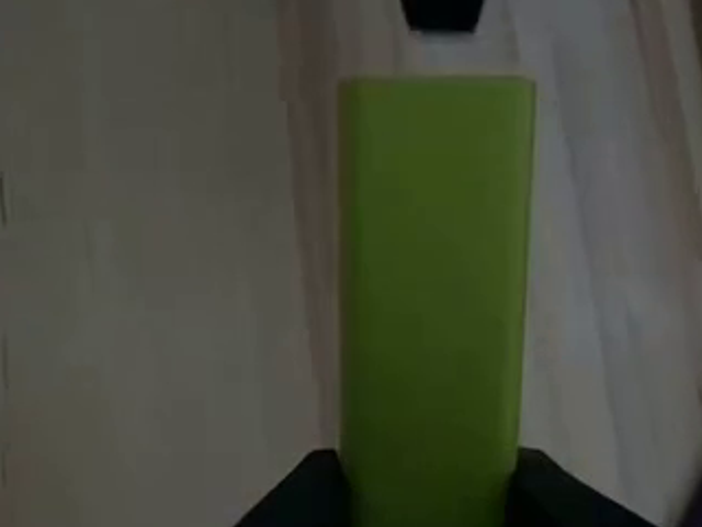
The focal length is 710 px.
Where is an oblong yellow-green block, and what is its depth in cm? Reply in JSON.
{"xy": [437, 132], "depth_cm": 8.5}
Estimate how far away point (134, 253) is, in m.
0.214
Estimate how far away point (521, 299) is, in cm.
9.0
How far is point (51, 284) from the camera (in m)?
0.201
